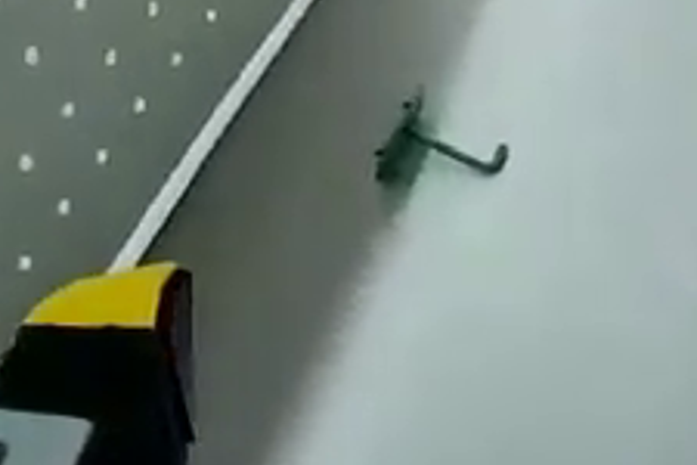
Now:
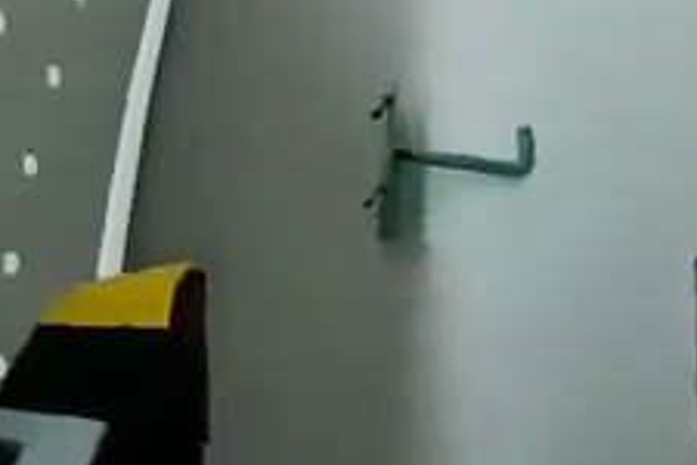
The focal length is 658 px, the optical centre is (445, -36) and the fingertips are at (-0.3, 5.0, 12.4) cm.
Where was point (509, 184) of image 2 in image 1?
[482, 176]
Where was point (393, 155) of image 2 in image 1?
[406, 131]
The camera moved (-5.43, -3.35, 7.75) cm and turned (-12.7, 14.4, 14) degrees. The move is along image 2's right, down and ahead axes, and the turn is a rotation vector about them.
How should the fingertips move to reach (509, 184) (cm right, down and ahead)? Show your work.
Same point in image 1: (482, 176)
Lens distortion: small
With the camera's turn undone = (482, 176) rotated by (12.7, -14.4, -14) degrees = (349, 31)
Disparity in x = 349 - 509 = -160 px
Pixels from centre = 349 - 445 = -96 px
Depth = (focal length · move right - pixels from centre · move ahead) / disparity = (658 · (-5.43) - (-96) · 7.75) / (-160) = (-3572.94 - (-744)) / (-160) = -2828.94 / (-160) = 17.7 cm
Right of the camera ≈ 1.8 cm
Down from the camera ≈ 6.2 cm
From the fingertips = (right, down, depth) - fingertips = (1.8, 6.2, 17.7) - (-0.3, 5.0, 12.4) = (2.1, 1.2, 5.3) cm
Would closing now pinch that exact spot? no
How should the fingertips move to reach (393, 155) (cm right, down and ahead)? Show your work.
Same point in image 1: (406, 131)
Lens distortion: small
With the camera's turn undone = (406, 131) rotated by (12.7, -14.4, -14) degrees = (264, 11)
Disparity in y = 11 - 155 = -144 px
Pixels from centre = 11 - (-36) = 47 px
Depth = (focal length · move down - pixels from centre · move ahead) / disparity = (658 · (-3.35) - 47 · 7.75) / (-144) = (-2204.3 - 364.25) / (-144) = -2568.55 / (-144) = 17.8 cm
Right of the camera ≈ -1.5 cm
Down from the camera ≈ 5.3 cm
From the fingertips = (right, down, depth) - fingertips = (-1.5, 5.3, 17.8) - (-0.3, 5.0, 12.4) = (-1.2, 0.3, 5.4) cm
Would closing now pinch that exact spot? no
